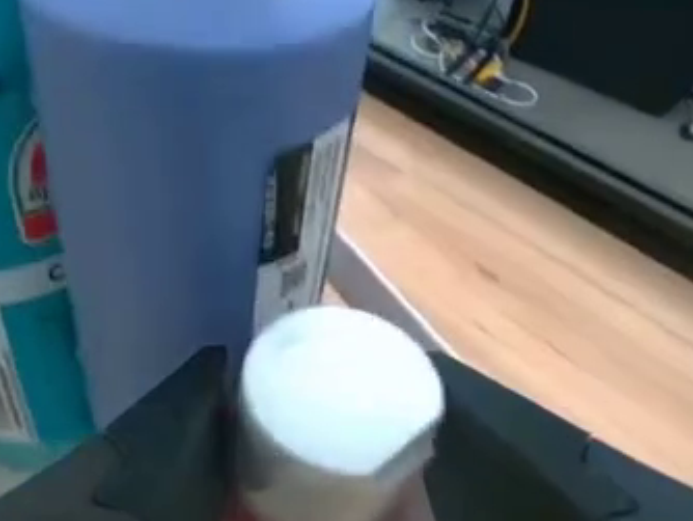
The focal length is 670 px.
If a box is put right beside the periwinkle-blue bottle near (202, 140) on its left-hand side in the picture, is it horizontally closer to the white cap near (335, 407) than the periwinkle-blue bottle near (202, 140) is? No.
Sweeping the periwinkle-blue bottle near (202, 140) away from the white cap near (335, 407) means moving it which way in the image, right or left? Left.
